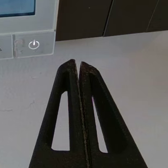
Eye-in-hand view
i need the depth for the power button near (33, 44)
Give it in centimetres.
About 13.8cm
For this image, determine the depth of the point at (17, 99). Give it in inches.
About 7.3in
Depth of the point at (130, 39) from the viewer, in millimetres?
About 183mm
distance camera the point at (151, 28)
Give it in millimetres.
About 169mm
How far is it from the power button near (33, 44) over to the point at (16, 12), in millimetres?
About 20mm
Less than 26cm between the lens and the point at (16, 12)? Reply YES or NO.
YES
